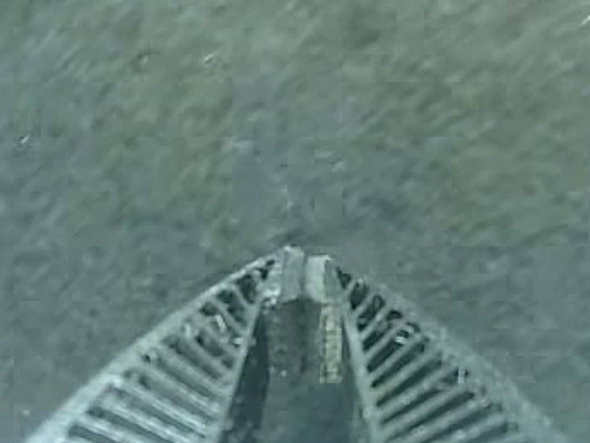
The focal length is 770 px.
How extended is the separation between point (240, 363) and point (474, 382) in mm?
33

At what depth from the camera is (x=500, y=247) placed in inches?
5.78

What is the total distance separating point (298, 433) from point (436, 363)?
0.052 metres

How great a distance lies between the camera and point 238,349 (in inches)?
4.49

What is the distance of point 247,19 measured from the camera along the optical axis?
0.164m

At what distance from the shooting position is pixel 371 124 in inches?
6.12

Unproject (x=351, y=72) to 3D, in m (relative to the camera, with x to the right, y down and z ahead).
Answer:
(0.012, -0.031, 0.157)

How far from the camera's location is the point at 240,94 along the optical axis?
16.3 centimetres

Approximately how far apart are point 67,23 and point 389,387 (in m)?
0.116

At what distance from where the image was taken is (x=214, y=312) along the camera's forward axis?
123mm

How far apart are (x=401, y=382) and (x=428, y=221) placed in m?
0.053

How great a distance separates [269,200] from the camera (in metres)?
0.159

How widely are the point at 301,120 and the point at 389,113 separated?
1.8cm

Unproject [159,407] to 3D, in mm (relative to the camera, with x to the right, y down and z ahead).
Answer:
(-17, 23, 101)

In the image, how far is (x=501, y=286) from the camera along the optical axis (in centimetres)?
14.6

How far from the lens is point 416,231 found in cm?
15.1

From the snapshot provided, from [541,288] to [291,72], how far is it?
2.63 inches

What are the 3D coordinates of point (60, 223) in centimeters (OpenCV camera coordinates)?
(-4.9, 0.0, 16.9)
